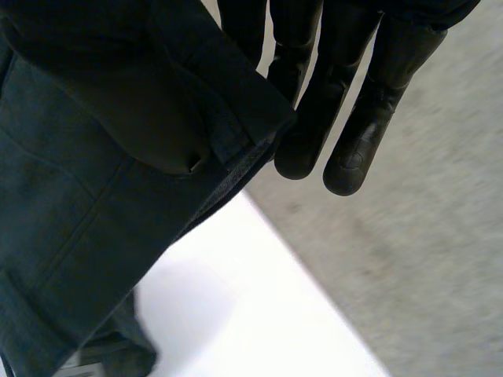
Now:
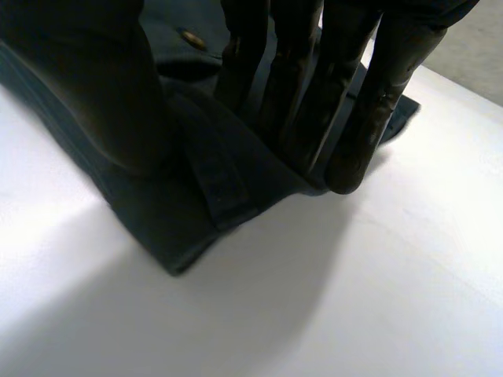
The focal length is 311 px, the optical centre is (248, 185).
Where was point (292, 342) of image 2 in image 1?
out of view
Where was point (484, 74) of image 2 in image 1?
[319, 265]
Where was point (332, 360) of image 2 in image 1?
out of view
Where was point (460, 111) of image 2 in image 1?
[268, 311]
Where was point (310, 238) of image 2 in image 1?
out of view
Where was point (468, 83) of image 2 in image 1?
[308, 266]
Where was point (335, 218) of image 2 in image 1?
out of view
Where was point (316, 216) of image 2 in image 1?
out of view
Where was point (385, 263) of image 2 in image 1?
out of view
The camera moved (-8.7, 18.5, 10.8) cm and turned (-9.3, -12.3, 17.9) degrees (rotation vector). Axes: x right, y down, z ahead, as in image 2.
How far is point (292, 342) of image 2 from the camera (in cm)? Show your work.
In image 1: out of view, so can't triangulate
Depth by eye ≈ 10.5 cm
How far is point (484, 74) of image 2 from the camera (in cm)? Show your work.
In image 1: (319, 265)
Lens distortion: small
Without the rotation = (319, 265) rotated by (9.3, 12.3, -17.9) degrees = (406, 180)
Shift in y = 180 - 74 = 106 px
Pixels from centre = 180 - 185 = -5 px
Depth = (focal length * move down - pixels from centre * move ahead) / shift = (311 * 18.5 - (-5) * 10.8) / 106 = (5753.5 - (-54)) / 106 = 5807.5 / 106 = 54.8 cm
